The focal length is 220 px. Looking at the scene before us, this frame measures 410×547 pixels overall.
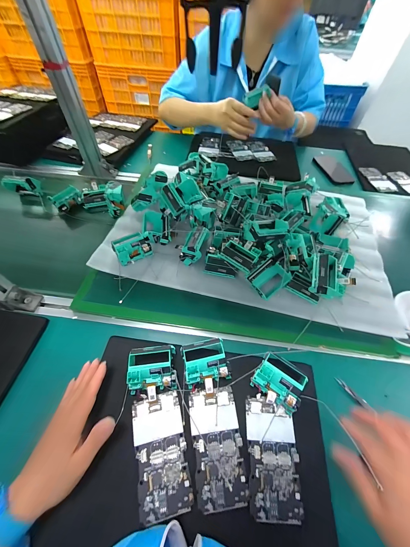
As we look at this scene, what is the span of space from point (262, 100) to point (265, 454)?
75.1 centimetres

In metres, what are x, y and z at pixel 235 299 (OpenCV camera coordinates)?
(0.067, 0.058, 0.484)

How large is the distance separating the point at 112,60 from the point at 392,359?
1671 mm

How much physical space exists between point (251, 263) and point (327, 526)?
0.36m

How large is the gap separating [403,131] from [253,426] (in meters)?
1.87

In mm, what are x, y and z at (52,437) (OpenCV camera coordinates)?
(-185, 200, 267)

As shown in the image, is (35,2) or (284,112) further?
(284,112)

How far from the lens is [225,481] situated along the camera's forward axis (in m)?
0.28

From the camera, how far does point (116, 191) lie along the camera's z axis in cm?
54.2

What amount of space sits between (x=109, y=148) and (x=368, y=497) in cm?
91.7

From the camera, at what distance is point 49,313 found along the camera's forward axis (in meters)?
0.43

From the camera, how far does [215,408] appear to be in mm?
320

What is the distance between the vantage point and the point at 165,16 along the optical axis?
38.46 inches

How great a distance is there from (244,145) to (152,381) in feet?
2.60

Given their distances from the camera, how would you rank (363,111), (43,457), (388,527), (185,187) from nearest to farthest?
(388,527)
(43,457)
(185,187)
(363,111)

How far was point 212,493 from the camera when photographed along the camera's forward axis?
0.888ft

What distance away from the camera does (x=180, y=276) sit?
17.89 inches

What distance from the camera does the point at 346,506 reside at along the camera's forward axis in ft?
0.88

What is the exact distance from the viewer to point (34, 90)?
2.481 feet

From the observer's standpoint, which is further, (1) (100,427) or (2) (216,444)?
(2) (216,444)

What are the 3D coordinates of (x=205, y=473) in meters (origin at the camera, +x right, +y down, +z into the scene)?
(0.001, 0.256, 0.281)

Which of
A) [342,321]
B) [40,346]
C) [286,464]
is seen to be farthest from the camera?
[342,321]

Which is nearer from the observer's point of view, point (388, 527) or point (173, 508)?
point (388, 527)
